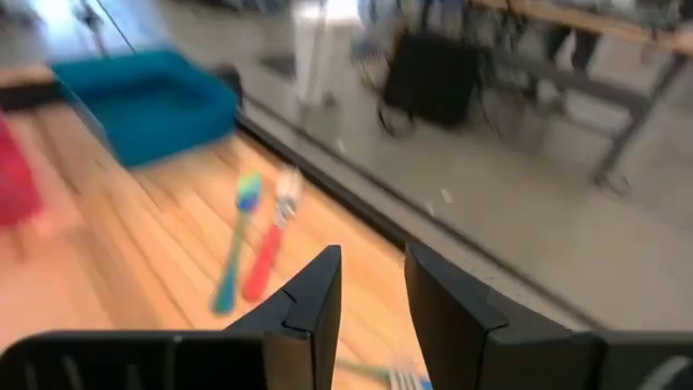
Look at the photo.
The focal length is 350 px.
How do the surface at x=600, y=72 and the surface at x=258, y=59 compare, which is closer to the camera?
the surface at x=600, y=72
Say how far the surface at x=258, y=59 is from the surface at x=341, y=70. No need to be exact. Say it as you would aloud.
ninety-seven centimetres
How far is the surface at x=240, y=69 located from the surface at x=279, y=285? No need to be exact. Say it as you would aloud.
two hundred eighty-three centimetres
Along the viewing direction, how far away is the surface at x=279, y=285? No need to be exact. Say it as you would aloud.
thirty-six centimetres
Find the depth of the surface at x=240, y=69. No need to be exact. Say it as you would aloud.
two hundred eighty-four centimetres
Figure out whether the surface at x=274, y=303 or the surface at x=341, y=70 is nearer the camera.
the surface at x=274, y=303
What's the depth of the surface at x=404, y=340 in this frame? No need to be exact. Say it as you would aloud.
thirty-three centimetres
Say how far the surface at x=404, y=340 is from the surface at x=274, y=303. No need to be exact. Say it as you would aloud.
twenty-nine centimetres
